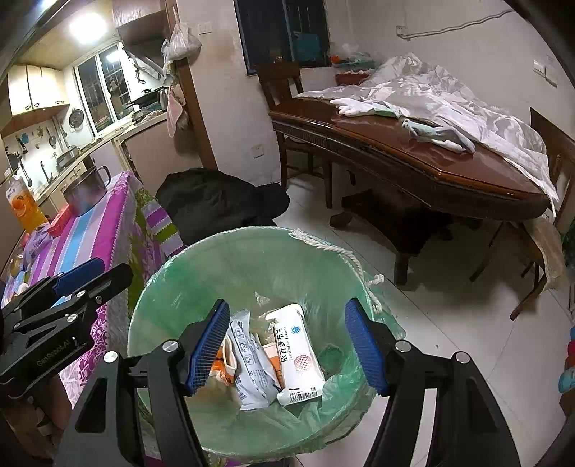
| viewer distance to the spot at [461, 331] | 27.9 inches |
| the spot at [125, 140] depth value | 44.7 inches |
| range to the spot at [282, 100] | 50.3 inches |
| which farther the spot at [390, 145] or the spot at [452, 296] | the spot at [452, 296] |
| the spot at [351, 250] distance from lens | 45.3 inches |
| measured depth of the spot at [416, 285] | 36.5 inches |
